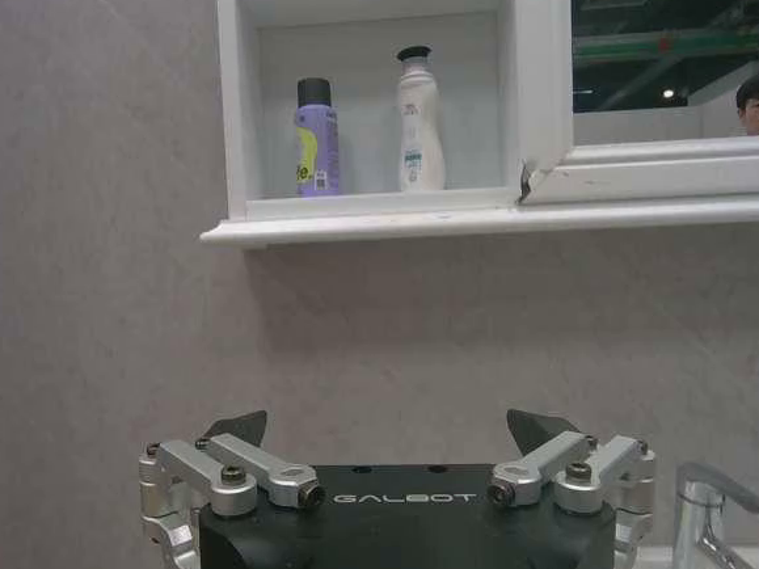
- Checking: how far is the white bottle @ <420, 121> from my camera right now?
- around 20.0 inches
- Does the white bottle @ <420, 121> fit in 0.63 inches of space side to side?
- no
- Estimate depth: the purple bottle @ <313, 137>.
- around 20.0 inches
